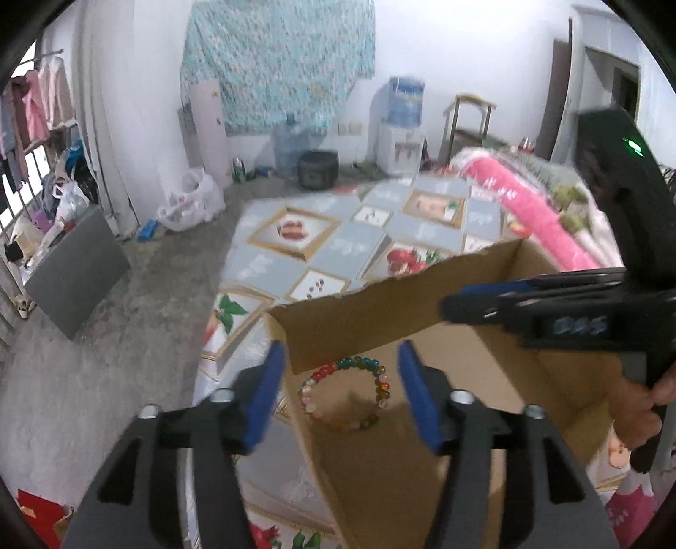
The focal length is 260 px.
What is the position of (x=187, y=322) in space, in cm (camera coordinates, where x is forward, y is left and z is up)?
(86.2, 57.2, -14.3)

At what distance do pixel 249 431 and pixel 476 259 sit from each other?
0.27 meters

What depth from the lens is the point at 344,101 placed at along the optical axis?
1478 mm

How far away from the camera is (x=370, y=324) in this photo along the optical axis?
0.24 metres

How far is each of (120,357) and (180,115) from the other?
1526 millimetres

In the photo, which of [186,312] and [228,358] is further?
[186,312]

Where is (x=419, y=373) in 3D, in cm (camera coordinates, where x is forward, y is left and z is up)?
(9.0, -3.0, -3.3)

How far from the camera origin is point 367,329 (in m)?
0.25

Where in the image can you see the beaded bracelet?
[344,393]

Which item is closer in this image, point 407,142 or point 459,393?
point 459,393

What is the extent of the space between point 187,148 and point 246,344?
1.77 metres

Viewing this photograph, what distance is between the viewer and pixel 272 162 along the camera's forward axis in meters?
1.72

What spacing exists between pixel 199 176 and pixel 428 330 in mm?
1604

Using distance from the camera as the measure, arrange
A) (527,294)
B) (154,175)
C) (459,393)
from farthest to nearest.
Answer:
(154,175) → (527,294) → (459,393)

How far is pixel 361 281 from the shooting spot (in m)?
0.36

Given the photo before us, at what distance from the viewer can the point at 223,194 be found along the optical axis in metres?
1.44

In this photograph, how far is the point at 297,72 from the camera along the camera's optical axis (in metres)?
1.27

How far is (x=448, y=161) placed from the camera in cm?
183.4
